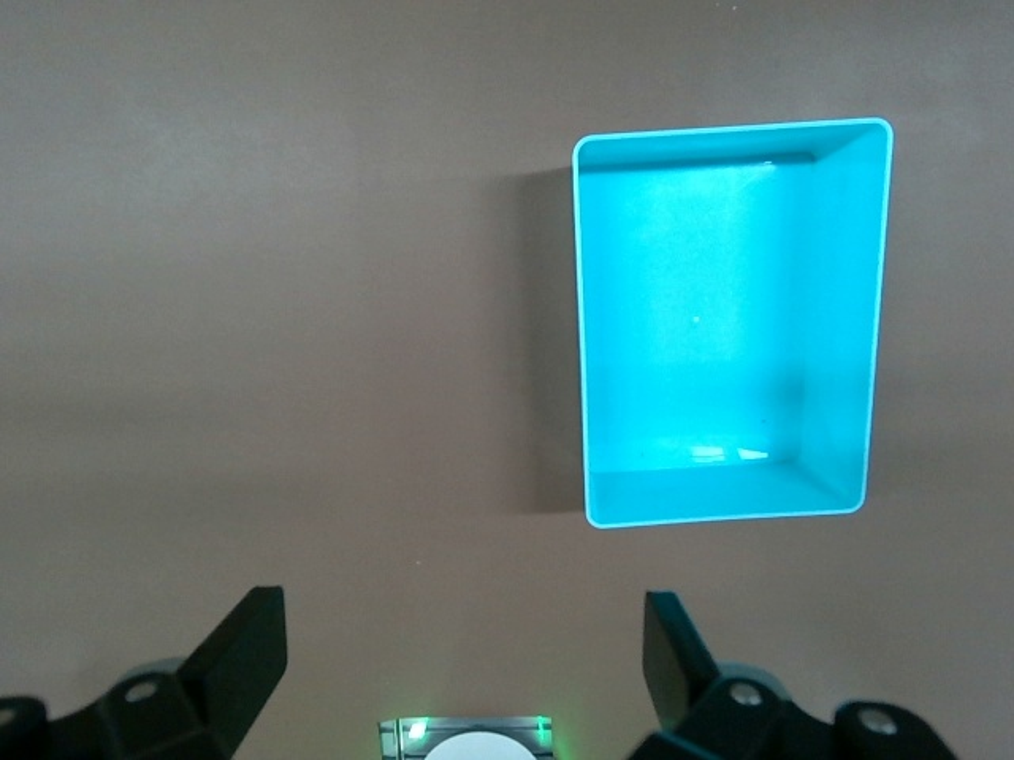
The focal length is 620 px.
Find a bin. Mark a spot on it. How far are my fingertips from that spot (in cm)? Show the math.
Where the fingertips would meet: at (470, 605), depth ≈ 16.4 cm
Bin: at (856, 317), depth ≈ 51.1 cm
Ahead = object depth − fingertip depth = 51.1 − 16.4 = 34.7 cm
Right of the fingertips ≈ 30.1 cm
Down from the fingertips ≈ -11.4 cm
Total distance = √(ahead² + right² + down²) = √(34.7² + 30.1² + (-11.4)²) = 47.3 cm
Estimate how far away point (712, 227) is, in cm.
57.1
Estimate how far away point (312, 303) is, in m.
0.584
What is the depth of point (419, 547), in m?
0.642
